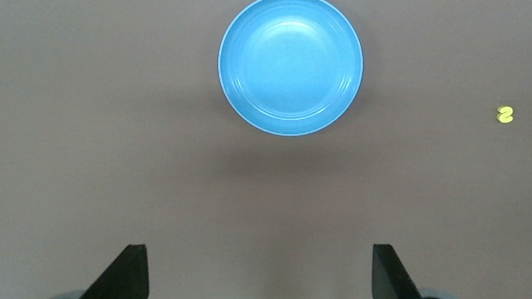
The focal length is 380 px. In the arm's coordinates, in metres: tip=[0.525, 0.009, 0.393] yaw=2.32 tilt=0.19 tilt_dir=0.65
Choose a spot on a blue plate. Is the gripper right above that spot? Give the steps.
Blue plate: at (289, 54)
Where the gripper would land: (282, 77)
Offset right in the image ~ 0.010 m
Offset up in the image ~ 0.032 m
Image right, in the arm's axes = (cos(yaw), sin(yaw)) = (cos(2.32), sin(2.32)) = (-0.681, 0.732)
Image up, in the arm's axes = (-sin(yaw), cos(yaw)) = (-0.732, -0.681)
Move = offset right * image right + offset up * image up = 0.010 * (-0.681, 0.732) + 0.032 * (-0.732, -0.681) = (-0.030, -0.014) m
Target = tip + move = (0.525, 0.009) + (-0.030, -0.014) = (0.495, -0.005) m
Length of the move = sqrt((-0.030)**2 + (-0.014)**2) = 0.033 m
Lined up (within 0.02 m)? 0.033 >= 0.02, so no
